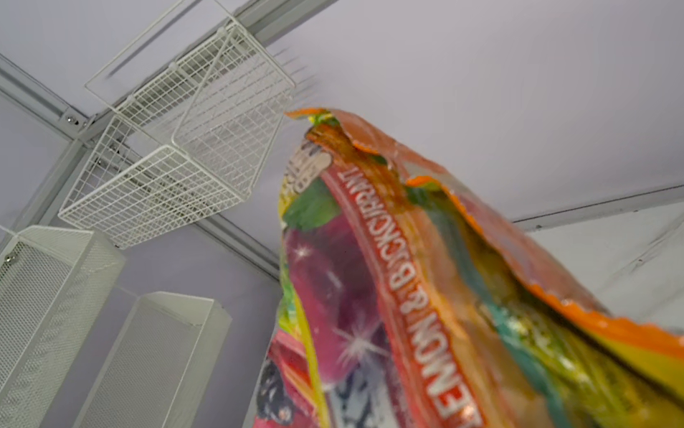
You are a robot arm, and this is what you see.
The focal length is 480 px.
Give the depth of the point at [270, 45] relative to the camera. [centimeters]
53.8

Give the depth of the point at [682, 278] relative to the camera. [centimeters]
45.0

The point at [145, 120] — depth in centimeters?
66.3

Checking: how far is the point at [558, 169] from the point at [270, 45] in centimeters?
35.4

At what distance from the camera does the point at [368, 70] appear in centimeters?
52.8

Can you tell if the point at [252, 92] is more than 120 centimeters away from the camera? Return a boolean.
false

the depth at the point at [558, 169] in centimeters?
55.2

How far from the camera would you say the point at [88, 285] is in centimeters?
59.0

